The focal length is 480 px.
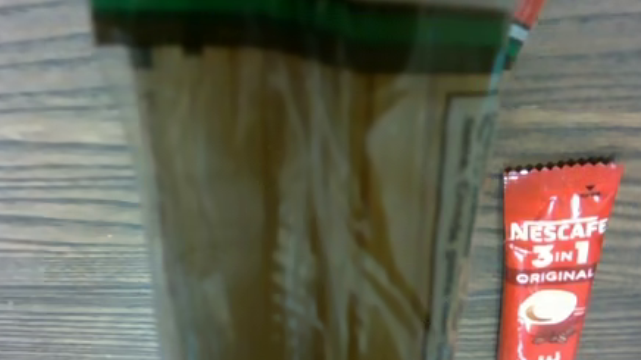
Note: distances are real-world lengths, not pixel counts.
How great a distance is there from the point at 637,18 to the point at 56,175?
0.174 m

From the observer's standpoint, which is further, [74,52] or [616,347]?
[616,347]

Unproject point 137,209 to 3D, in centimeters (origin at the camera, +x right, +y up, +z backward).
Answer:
(-6.2, -1.0, -16.0)

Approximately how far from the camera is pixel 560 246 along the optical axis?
0.508 feet

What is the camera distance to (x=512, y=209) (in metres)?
0.149

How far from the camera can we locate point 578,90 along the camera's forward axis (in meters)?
0.130

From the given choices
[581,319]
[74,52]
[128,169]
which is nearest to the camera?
[74,52]

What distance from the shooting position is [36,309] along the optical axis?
19.2 cm

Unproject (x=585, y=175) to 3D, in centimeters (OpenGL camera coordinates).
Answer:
(7.9, 0.1, -14.0)

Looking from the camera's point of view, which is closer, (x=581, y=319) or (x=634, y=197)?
(x=634, y=197)

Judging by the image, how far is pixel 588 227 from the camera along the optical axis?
0.493 feet

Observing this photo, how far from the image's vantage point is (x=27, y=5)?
124 millimetres

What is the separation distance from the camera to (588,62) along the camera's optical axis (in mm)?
126

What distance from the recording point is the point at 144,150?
14.6 centimetres

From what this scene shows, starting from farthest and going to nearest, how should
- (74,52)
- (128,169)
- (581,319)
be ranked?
(581,319)
(128,169)
(74,52)

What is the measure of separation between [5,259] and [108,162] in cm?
6.7

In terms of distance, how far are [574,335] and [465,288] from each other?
0.167ft

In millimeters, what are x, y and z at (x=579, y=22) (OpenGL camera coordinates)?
(66, 40, -120)

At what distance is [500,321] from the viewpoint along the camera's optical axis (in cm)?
18.1

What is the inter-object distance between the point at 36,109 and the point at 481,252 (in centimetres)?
14.9

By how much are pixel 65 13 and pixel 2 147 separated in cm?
5.3

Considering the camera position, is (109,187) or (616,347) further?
(616,347)

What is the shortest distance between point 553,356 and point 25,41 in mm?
213
